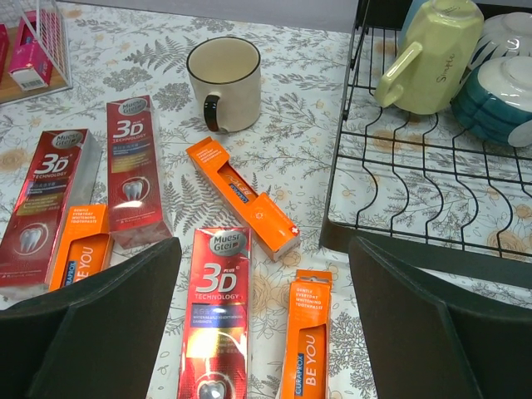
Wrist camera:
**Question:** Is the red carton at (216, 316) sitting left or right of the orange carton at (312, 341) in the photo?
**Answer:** left

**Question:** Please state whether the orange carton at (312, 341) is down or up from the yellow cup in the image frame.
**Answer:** down

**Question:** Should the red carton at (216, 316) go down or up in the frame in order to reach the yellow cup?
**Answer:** up

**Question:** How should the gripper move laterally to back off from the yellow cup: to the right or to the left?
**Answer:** left

